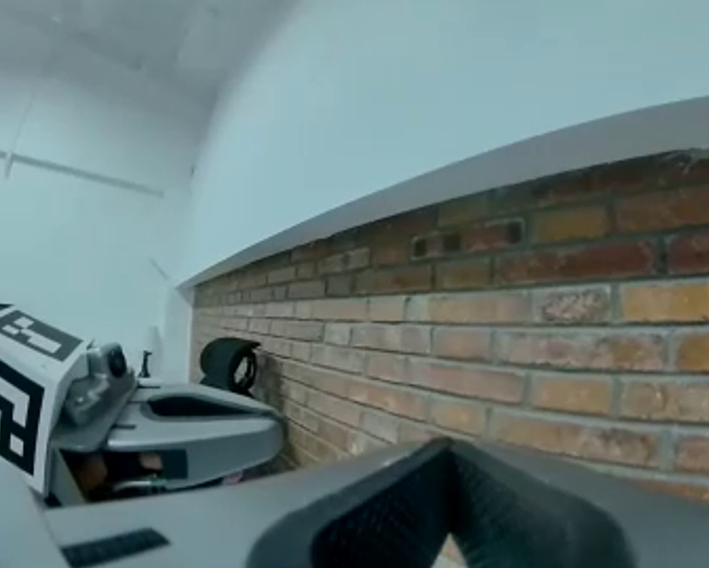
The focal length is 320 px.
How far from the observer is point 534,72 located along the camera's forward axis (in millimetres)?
274

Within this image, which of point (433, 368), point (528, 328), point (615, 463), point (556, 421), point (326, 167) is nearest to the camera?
point (615, 463)

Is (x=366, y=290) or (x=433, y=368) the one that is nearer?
(x=433, y=368)

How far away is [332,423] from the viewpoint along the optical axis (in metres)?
0.729

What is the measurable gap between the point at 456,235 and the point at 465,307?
0.122 metres

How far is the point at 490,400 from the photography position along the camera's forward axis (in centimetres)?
41.3

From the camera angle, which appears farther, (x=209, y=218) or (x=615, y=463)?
(x=209, y=218)

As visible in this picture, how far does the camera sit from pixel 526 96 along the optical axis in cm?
27.9

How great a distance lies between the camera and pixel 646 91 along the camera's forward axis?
0.577 ft

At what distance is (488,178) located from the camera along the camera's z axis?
381 millimetres

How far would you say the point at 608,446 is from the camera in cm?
26.8

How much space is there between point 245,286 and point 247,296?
57mm

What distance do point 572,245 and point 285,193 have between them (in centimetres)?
60.8

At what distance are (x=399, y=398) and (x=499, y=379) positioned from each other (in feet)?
0.693

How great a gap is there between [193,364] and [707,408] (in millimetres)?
2409

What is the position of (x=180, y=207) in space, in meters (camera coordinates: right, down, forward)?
(-1.258, -0.523, 2.304)

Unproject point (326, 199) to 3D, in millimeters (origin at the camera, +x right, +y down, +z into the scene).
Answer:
(-54, -149, 583)

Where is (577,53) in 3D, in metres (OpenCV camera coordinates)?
(0.209, -0.248, 0.234)

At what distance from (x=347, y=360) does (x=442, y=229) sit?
356mm

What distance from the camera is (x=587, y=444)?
290 millimetres

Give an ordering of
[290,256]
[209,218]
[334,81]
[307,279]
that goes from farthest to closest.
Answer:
1. [209,218]
2. [290,256]
3. [307,279]
4. [334,81]

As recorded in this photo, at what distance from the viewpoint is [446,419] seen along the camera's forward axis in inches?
18.65

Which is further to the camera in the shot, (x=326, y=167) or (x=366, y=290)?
(x=366, y=290)
